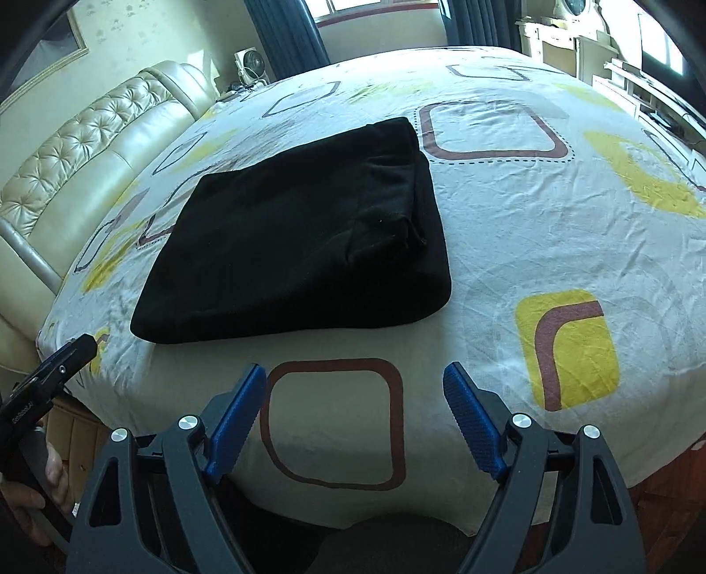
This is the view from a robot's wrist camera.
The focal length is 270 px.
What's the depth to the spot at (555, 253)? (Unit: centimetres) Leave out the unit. 19.1
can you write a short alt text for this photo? a folded black cloth item lies on a bed with a patterned sheet, with gripper fingers in the foreground.
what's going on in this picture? a gripper with blue-padded fingers is facing a bed where a dark piece of folded fabric is laid out, in a bedroom with a tufted headboard and blue curtains.
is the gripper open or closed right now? it's open, with its two blue-tipped fingers spread apart.
